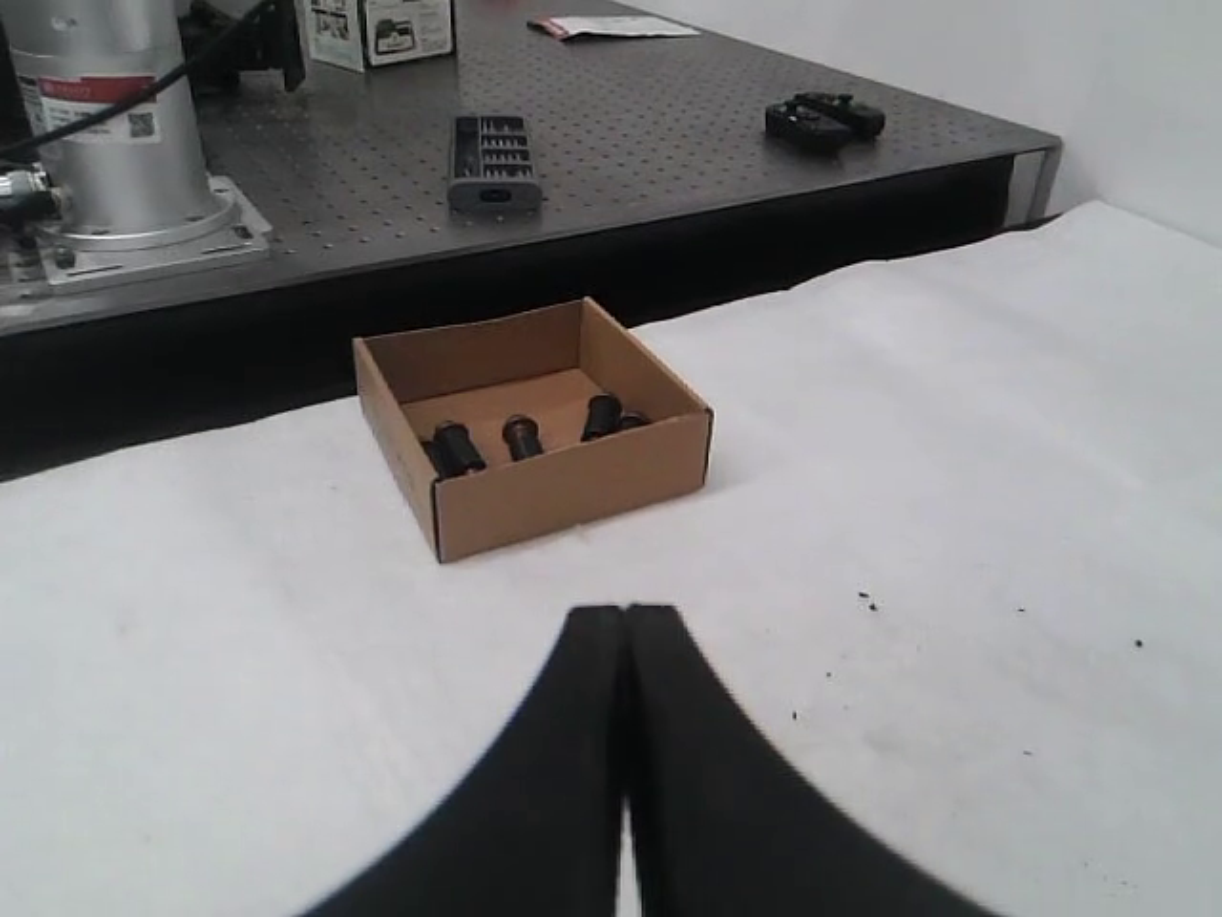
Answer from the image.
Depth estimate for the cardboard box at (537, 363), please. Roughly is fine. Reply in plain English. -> Around 0.59 m.
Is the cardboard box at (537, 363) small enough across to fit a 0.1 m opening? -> nope
